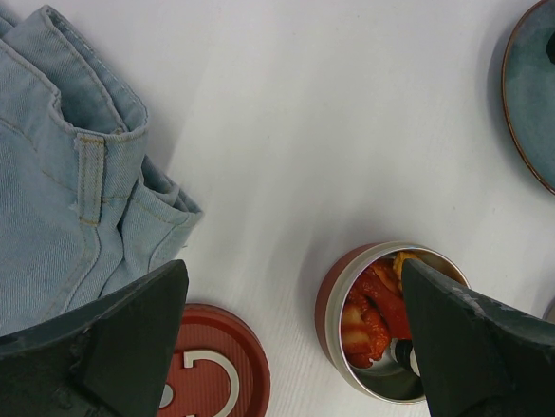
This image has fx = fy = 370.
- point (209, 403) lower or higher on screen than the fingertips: lower
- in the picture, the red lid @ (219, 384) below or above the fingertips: below
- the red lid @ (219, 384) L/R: left
